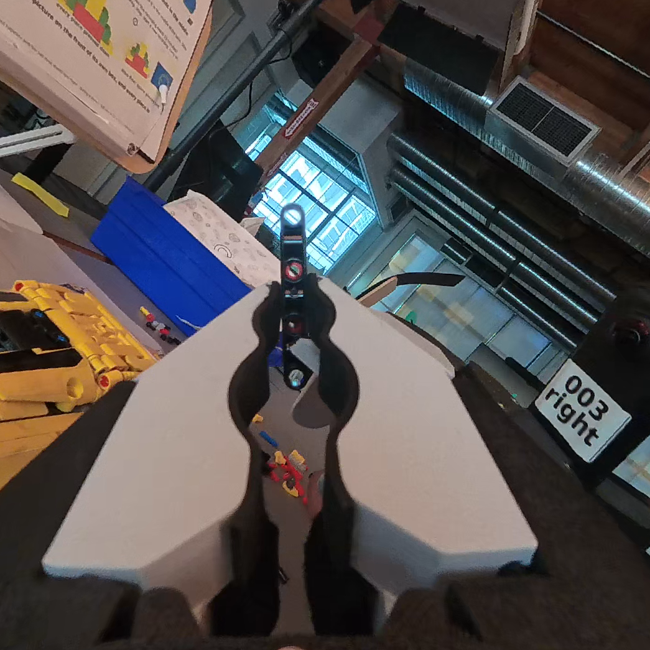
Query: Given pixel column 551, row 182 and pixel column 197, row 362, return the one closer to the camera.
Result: pixel column 197, row 362
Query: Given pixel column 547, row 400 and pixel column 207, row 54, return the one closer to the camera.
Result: pixel column 547, row 400
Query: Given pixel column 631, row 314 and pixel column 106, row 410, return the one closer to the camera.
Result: pixel column 106, row 410
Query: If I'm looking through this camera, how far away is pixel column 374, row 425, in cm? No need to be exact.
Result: 9
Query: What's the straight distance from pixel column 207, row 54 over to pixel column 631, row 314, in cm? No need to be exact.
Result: 557
